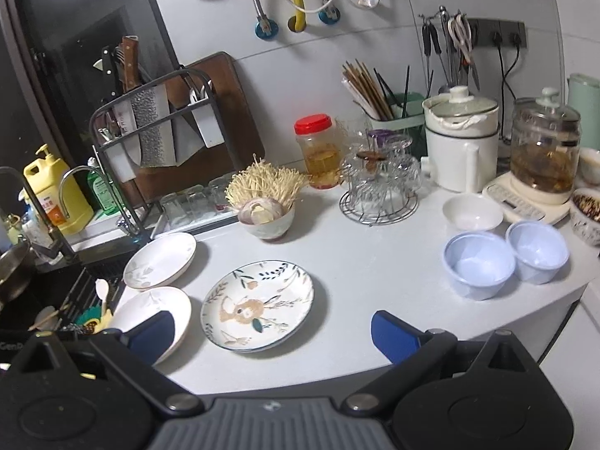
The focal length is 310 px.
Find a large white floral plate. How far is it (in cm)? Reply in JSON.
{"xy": [260, 302], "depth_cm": 49.7}
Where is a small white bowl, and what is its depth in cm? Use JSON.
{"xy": [467, 210], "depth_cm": 50.1}
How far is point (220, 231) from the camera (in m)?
0.74
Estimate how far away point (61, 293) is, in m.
0.94
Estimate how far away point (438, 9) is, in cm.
56.3
